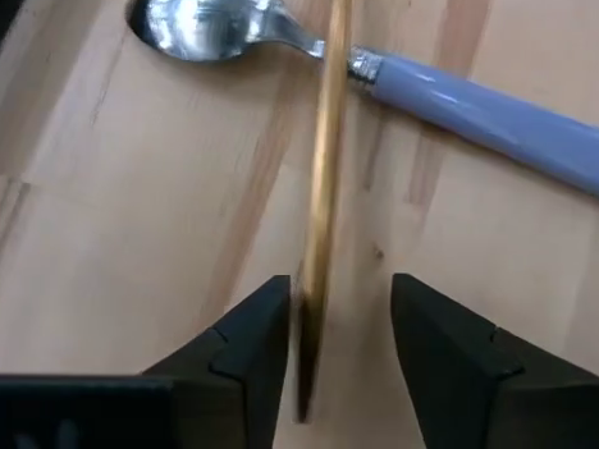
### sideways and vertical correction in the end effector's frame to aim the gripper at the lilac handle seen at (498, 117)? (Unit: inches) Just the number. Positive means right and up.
1.6, 1.7

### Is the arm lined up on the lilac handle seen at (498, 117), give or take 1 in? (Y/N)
N

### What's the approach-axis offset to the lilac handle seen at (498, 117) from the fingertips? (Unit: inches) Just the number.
0.6

